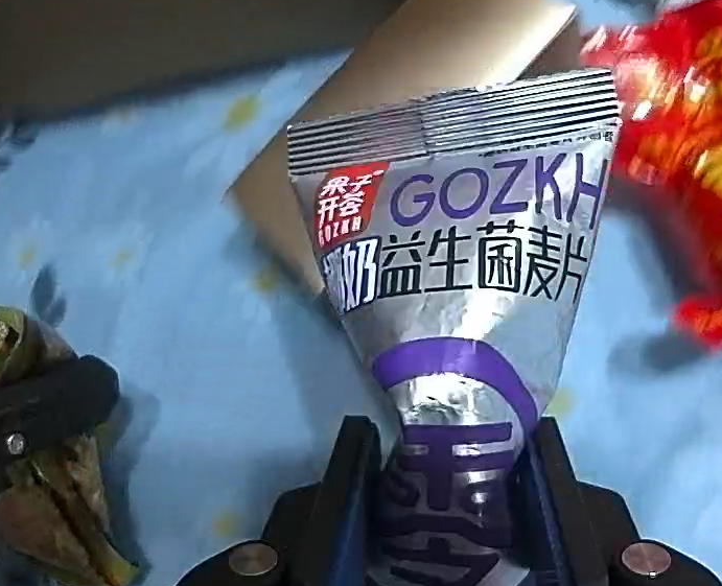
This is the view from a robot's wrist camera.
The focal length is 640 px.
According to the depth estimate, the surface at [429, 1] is 17cm from the camera.
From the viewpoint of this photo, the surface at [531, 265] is 9cm away.
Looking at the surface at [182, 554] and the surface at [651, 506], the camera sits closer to the surface at [651, 506].
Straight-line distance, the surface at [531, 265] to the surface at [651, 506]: 9cm.
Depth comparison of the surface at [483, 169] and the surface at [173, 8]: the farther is the surface at [173, 8].
